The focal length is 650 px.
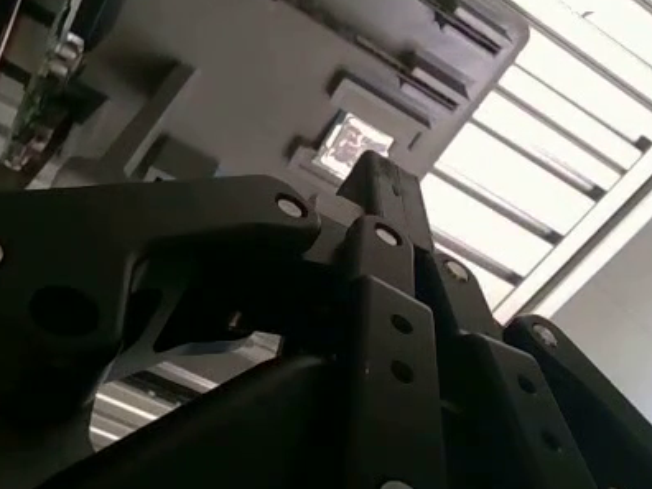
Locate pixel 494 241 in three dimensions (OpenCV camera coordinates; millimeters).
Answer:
(109, -2, 416)

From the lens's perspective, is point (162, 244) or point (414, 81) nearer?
point (162, 244)

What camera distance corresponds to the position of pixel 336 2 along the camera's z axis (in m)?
0.326

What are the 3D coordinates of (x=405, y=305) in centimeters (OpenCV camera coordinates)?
(1.2, 0.9, 9.6)

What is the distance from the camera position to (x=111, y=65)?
354 mm

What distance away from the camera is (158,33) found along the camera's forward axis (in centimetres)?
34.2

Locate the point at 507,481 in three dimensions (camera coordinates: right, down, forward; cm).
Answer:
(2.1, 2.7, 7.6)

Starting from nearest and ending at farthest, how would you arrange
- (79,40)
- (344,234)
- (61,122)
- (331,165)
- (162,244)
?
(162,244) → (344,234) → (79,40) → (61,122) → (331,165)

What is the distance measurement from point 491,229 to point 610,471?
0.328 meters

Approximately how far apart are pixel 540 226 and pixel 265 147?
180 millimetres

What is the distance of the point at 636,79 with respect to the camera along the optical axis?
0.349 m

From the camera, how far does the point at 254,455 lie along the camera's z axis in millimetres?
72

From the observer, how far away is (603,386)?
0.104 metres

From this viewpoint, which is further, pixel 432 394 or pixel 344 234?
pixel 344 234

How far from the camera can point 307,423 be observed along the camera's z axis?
0.079m

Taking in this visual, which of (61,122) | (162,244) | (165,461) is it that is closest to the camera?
(165,461)

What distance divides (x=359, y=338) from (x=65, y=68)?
0.253 m

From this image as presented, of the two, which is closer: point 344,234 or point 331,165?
point 344,234

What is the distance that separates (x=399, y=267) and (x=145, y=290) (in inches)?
1.62

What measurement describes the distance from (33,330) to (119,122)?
328 mm

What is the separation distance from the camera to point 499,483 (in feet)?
0.253

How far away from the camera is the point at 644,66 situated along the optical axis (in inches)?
13.58
